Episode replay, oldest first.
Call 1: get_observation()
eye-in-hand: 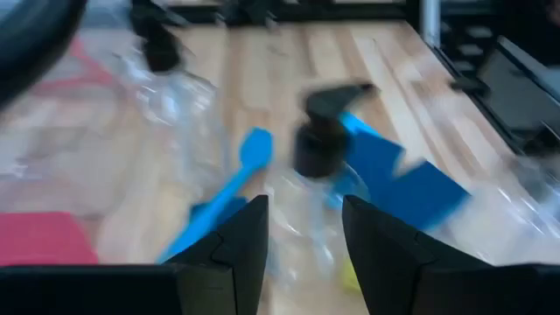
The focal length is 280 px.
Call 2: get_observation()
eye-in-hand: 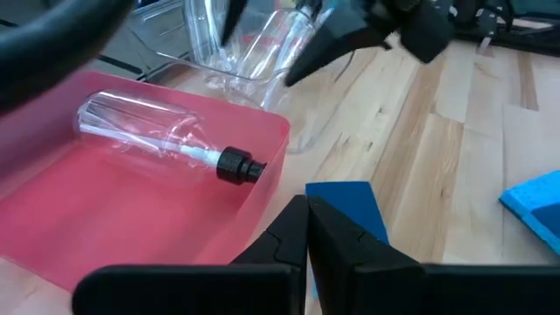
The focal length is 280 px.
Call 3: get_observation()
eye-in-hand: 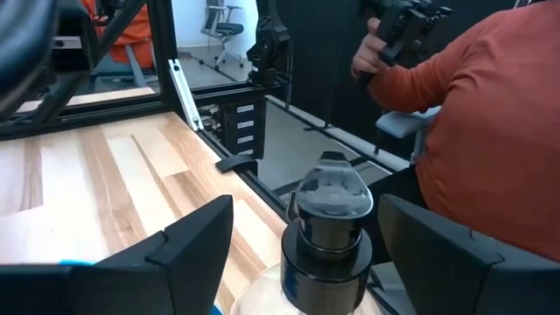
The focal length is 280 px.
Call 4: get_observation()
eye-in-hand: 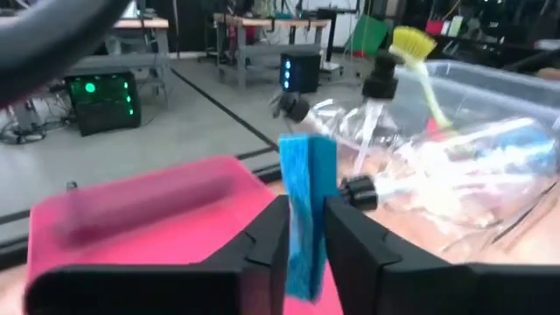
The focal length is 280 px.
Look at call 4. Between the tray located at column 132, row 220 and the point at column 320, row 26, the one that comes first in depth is the tray located at column 132, row 220.
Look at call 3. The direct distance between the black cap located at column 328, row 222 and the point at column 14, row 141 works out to 23 inches.
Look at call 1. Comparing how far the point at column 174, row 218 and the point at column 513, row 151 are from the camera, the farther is the point at column 513, row 151.
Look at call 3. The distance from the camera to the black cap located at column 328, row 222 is 3 inches.
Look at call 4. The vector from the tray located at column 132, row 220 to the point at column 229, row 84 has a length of 143 inches.
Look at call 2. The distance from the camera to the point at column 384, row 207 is 10 inches.
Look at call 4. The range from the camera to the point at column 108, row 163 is 75 inches.
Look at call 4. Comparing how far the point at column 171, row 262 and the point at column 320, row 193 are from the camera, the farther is the point at column 171, row 262.
